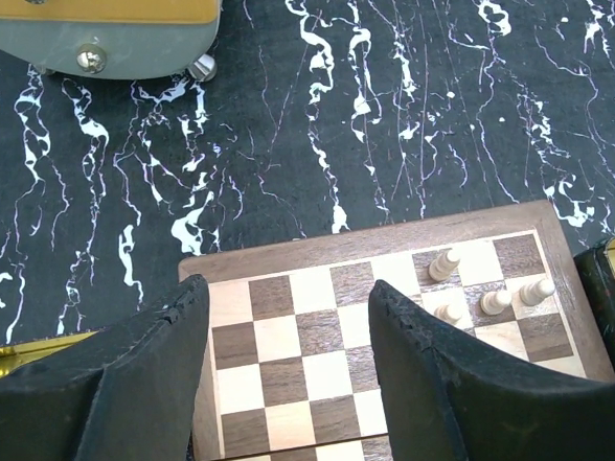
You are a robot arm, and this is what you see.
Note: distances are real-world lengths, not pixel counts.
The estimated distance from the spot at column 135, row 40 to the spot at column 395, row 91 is 0.222 m.
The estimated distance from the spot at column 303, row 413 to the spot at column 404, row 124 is 0.251 m.
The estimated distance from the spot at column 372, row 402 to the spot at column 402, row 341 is 0.224 m.
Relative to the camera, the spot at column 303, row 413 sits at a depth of 0.305 m.
